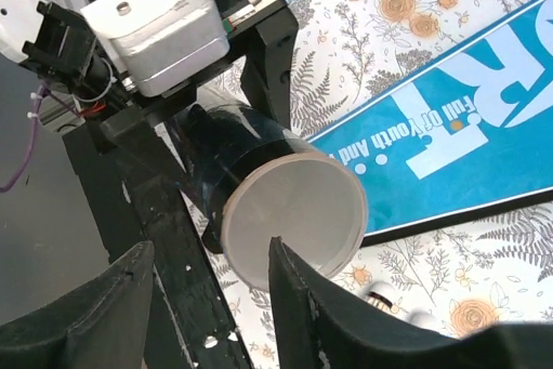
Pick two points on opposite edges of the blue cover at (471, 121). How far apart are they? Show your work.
Physical size ≈ 17.0 cm
Edges: (434, 60), (517, 197)
Size in pixels = √((517 - 434)² + (197 - 60)²) = 160 px
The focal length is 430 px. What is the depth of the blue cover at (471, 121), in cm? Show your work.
Distance = focal length × physical size / size in pixels = 430 × 17.0 / 160 = 45.7 cm
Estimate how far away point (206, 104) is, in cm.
29.1
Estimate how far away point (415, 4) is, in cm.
50.2
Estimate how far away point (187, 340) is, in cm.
50.8
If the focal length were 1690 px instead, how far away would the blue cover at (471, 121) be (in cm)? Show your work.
Distance = focal length × physical size / size in pixels = 1690 × 17.0 / 160 = 179.6 cm
